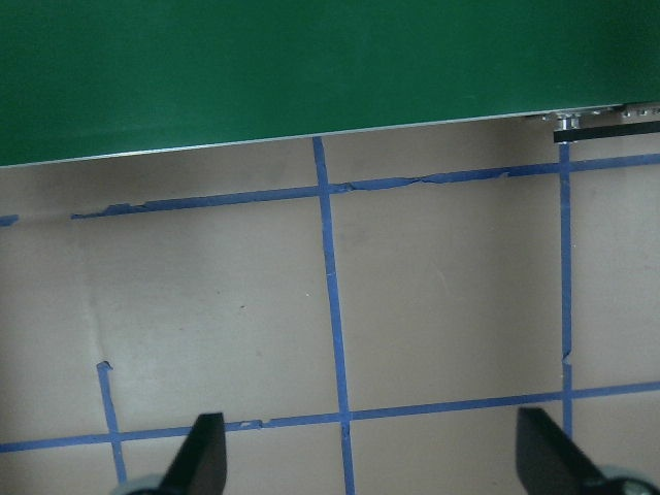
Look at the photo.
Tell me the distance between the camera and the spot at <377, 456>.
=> ~51.9 cm
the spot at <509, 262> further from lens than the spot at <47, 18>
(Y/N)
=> Y
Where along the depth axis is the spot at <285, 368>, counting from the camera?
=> ~50.0 cm
